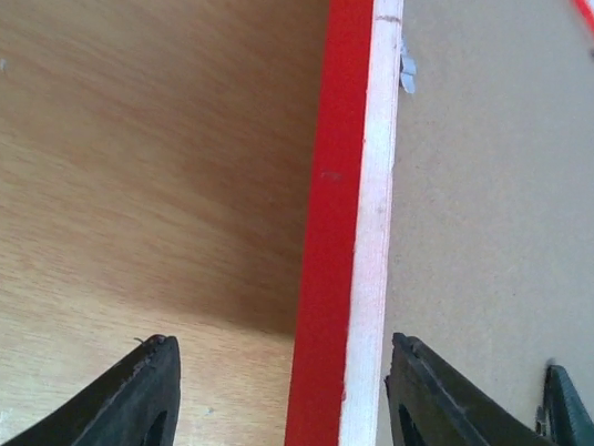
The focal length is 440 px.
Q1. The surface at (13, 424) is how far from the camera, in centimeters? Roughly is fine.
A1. The z-distance from the camera to the surface at (13, 424) is 17 cm.

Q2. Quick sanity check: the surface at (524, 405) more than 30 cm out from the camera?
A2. No

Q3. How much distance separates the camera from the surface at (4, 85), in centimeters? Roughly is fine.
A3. The camera is separated from the surface at (4, 85) by 16 cm.

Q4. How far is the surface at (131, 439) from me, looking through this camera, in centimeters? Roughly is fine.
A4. The depth of the surface at (131, 439) is 8 cm.

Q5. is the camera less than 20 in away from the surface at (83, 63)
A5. Yes

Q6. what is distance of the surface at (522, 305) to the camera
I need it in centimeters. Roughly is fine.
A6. From the viewpoint of this photo, the surface at (522, 305) is 24 cm away.

